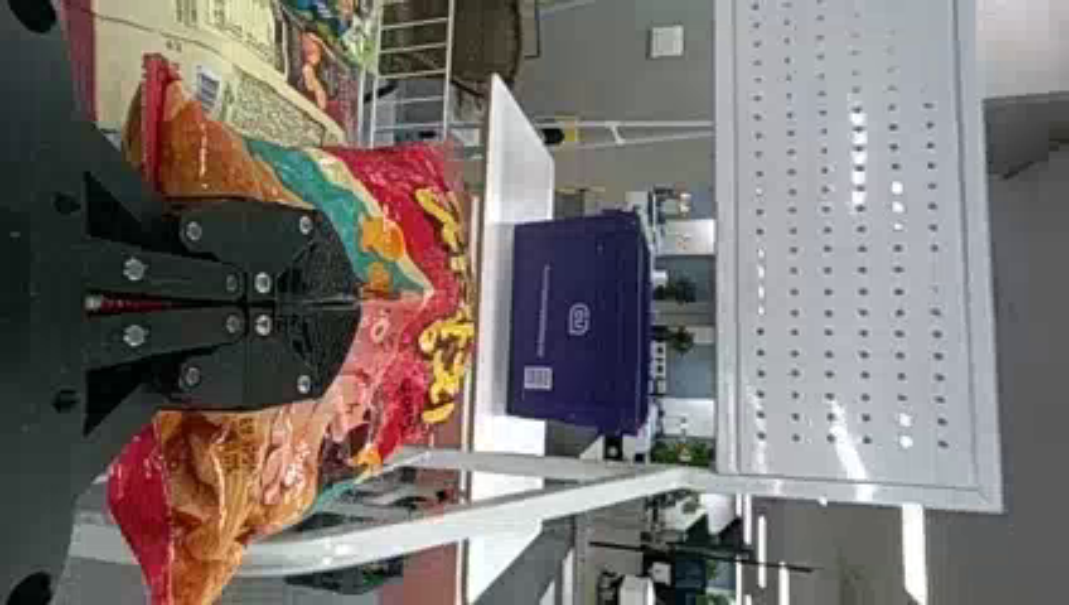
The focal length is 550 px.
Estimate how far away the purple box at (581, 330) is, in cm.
134.0
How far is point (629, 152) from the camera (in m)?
2.414
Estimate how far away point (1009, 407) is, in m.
2.472
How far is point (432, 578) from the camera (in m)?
2.343
